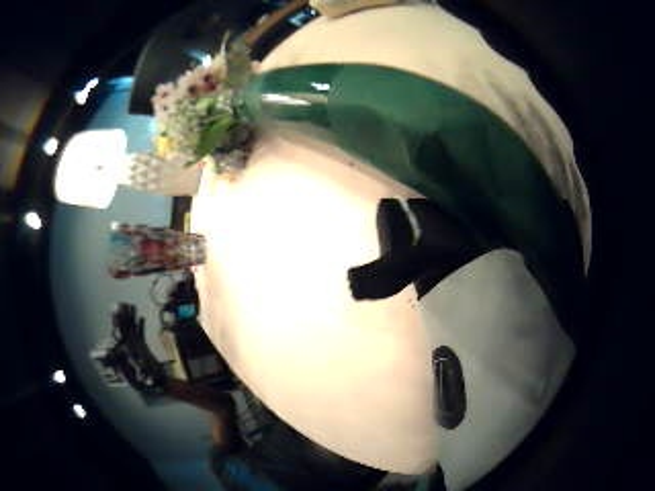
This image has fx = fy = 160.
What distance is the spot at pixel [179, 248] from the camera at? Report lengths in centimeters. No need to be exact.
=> 30
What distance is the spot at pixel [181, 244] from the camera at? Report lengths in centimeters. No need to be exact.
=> 30
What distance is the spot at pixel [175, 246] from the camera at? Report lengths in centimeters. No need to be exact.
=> 29
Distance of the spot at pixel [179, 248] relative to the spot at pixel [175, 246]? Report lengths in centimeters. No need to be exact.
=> 1
